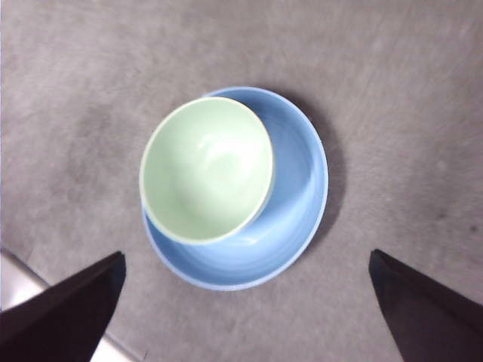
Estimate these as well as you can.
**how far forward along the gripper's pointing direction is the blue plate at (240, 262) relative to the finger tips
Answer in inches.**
~6.8 in

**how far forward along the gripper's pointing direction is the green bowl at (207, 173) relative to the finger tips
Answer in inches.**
~9.2 in

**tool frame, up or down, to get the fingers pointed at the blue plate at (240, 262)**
down

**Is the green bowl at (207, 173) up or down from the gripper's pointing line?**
down

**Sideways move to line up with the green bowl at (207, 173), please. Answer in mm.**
43 mm to the left

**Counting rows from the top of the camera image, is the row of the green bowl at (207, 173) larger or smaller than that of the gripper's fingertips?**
smaller

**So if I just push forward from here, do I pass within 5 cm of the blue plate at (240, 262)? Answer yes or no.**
no

